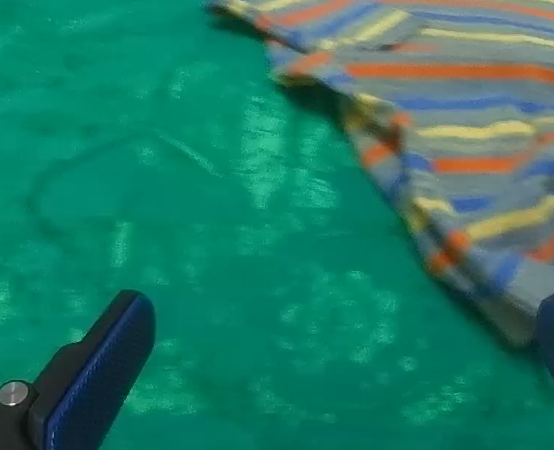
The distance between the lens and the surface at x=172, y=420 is 21.2cm.
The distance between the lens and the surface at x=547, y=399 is 18.8cm.
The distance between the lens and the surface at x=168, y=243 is 25.9cm.
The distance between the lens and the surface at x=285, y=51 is 32.1cm.
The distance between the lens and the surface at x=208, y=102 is 31.3cm.
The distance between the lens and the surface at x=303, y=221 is 25.7cm.
